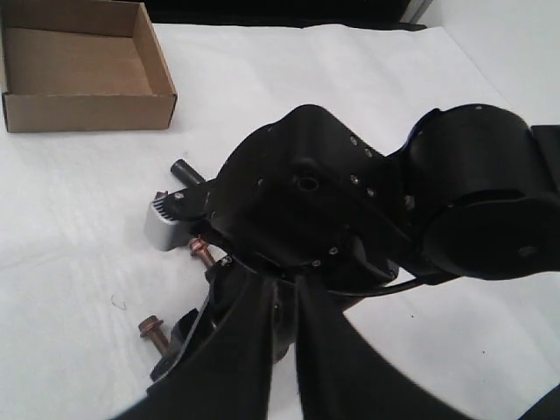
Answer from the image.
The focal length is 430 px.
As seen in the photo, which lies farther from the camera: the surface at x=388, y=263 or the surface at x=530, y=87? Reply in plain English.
Ranking the surface at x=388, y=263 and the surface at x=530, y=87 by depth, the farther comes out as the surface at x=530, y=87.
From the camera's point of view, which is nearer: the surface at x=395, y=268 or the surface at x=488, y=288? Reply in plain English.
Of the surface at x=395, y=268 and the surface at x=488, y=288, the camera is closer to the surface at x=395, y=268.
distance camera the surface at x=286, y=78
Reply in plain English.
The surface at x=286, y=78 lies at roughly 623 mm from the camera.
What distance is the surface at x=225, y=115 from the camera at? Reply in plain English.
The camera is separated from the surface at x=225, y=115 by 530 mm.
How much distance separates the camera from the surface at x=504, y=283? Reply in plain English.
From the look of it, the surface at x=504, y=283 is 544 mm from the camera.
